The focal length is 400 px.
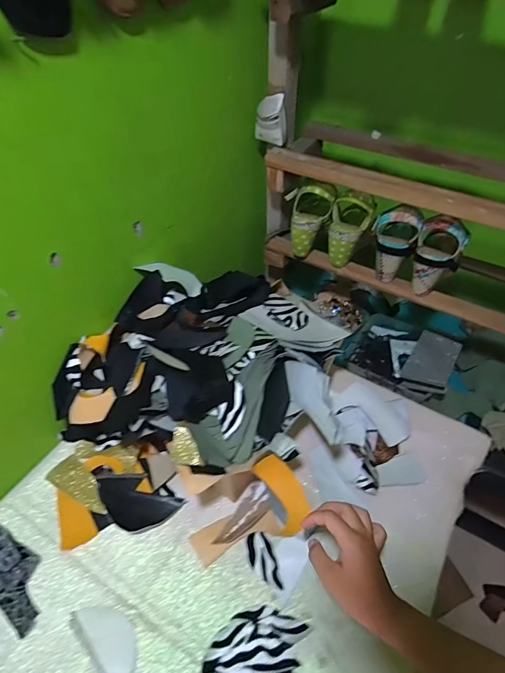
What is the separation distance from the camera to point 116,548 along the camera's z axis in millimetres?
581

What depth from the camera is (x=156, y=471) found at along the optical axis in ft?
2.095

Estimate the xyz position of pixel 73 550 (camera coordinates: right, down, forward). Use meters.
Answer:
(-0.258, 0.309, 0.574)

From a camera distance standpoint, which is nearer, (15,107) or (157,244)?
(15,107)

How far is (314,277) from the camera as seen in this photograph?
4.037ft

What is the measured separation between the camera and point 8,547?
1.827ft

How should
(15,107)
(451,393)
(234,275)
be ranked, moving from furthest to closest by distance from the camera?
1. (451,393)
2. (234,275)
3. (15,107)

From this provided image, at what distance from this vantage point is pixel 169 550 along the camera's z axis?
58.4 cm

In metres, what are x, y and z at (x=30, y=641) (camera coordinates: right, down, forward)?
(-0.281, 0.386, 0.503)

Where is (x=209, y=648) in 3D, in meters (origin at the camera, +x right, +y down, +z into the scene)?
(-0.054, 0.393, 0.501)

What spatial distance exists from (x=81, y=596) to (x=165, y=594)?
4.36 inches

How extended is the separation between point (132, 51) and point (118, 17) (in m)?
0.046

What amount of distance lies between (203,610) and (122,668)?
111 millimetres

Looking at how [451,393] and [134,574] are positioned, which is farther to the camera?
[451,393]

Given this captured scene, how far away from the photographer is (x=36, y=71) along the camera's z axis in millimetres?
424

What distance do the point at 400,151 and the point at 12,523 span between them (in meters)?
0.969

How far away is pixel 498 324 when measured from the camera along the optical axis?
0.713m

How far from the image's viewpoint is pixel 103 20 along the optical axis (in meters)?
0.458

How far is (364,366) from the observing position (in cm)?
91.5

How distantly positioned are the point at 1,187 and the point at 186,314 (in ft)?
0.916

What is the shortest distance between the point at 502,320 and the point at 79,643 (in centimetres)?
80.1

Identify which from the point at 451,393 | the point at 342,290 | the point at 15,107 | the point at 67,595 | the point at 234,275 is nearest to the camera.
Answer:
the point at 15,107
